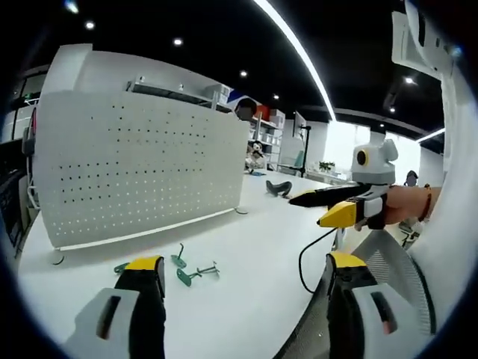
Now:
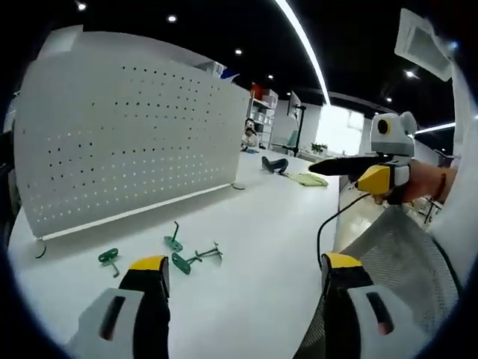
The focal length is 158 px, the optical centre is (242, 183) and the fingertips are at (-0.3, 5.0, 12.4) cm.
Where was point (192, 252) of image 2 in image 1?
[194, 269]
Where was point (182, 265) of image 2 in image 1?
[185, 279]
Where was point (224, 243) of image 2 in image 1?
[223, 263]
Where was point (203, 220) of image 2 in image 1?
[206, 242]
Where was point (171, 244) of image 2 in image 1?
[176, 261]
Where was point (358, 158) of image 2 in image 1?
[338, 189]
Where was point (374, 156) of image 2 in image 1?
[354, 186]
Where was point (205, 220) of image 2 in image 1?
[207, 242]
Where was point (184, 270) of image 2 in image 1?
[187, 283]
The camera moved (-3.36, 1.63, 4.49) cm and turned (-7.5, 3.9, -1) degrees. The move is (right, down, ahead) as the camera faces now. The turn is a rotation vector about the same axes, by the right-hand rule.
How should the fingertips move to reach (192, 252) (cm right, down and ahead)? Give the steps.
Same point in image 1: (194, 269)
Lens distortion: too large to triangulate
Estimated depth ≈ 25.9 cm
Right of the camera ≈ -9.2 cm
Down from the camera ≈ 12.7 cm
Offset = (right, down, depth) − fingertips = (-9.2, 12.7, 25.9) − (-0.3, 5.0, 12.4) = (-8.9, 7.7, 13.5) cm
Between the fingers? no
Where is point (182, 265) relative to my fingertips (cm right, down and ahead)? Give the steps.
Same point in image 1: (185, 279)
Lens distortion: too large to triangulate
Estimated depth ≈ 21.3 cm
Right of the camera ≈ -9.6 cm
Down from the camera ≈ 13.1 cm
Offset = (right, down, depth) − fingertips = (-9.6, 13.1, 21.3) − (-0.3, 5.0, 12.4) = (-9.3, 8.1, 8.9) cm
Between the fingers? no
